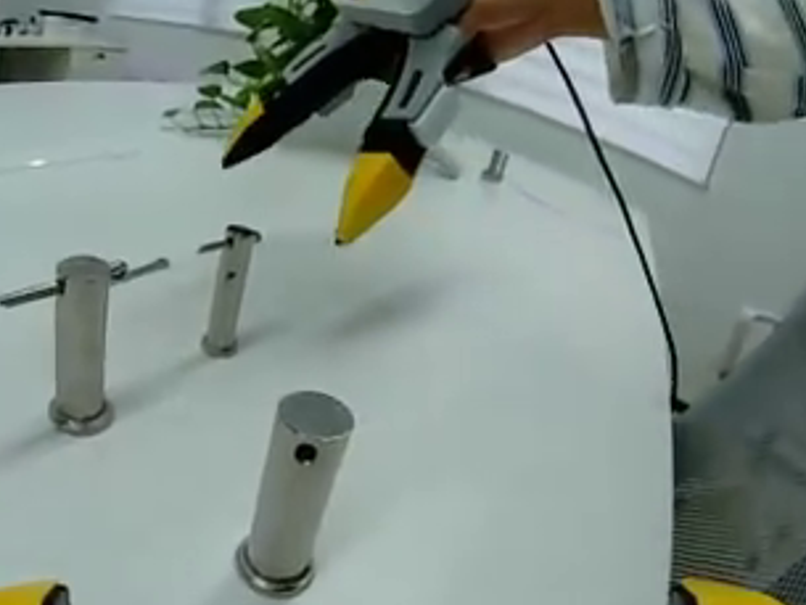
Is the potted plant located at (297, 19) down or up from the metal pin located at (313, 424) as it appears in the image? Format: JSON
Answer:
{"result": "up"}
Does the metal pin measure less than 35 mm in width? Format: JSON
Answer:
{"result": true}
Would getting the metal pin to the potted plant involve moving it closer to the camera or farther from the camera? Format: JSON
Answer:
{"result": "farther"}
